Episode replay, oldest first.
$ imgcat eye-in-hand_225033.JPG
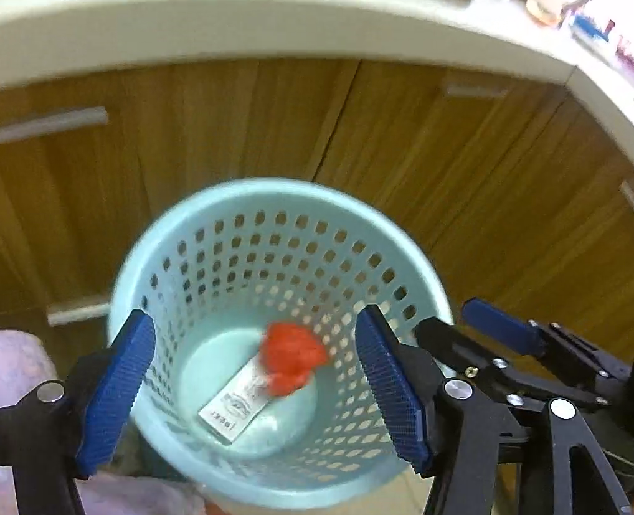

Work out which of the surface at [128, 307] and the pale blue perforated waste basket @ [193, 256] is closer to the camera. The surface at [128, 307]
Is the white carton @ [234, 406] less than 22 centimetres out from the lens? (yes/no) No
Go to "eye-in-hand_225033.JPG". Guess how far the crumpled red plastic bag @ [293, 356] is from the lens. 41.4 centimetres
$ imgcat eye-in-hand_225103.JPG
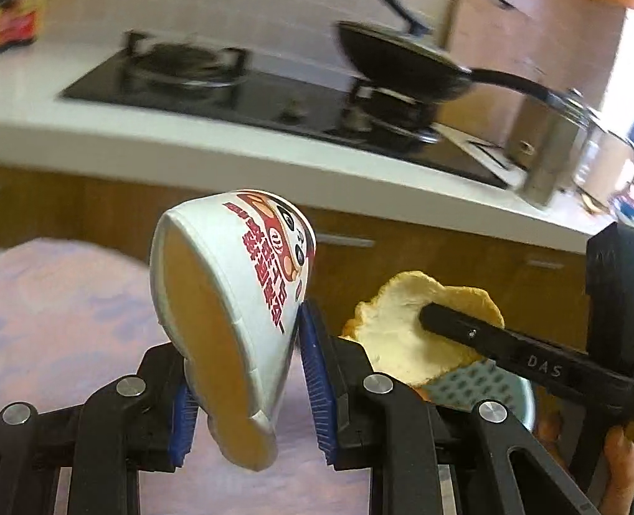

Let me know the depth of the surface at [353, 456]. 7.1 centimetres
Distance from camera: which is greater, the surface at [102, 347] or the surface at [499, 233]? The surface at [499, 233]
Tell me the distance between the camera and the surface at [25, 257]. 28.3 centimetres
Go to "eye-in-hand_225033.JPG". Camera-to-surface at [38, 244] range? 31.9 centimetres
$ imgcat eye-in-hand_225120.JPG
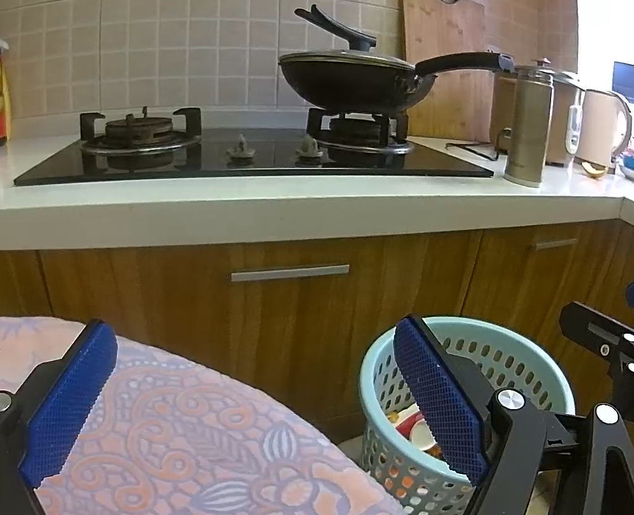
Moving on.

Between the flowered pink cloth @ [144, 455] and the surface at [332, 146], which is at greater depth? The surface at [332, 146]
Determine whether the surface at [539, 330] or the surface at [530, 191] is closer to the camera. The surface at [530, 191]
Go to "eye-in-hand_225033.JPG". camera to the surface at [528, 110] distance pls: 57.0 centimetres
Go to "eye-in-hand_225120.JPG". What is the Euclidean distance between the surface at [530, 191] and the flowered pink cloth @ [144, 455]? 59.6 centimetres
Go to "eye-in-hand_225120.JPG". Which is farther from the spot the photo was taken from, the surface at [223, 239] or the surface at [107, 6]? The surface at [107, 6]
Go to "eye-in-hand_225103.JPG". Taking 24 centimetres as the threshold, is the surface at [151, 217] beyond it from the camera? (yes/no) Yes
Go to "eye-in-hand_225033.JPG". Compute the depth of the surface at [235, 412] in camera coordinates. 43.3 centimetres
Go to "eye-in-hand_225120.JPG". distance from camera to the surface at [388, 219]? 44.9 centimetres
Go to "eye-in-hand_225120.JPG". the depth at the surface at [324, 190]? 43.4 centimetres
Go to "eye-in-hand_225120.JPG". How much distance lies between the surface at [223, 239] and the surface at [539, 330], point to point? 71.0 centimetres
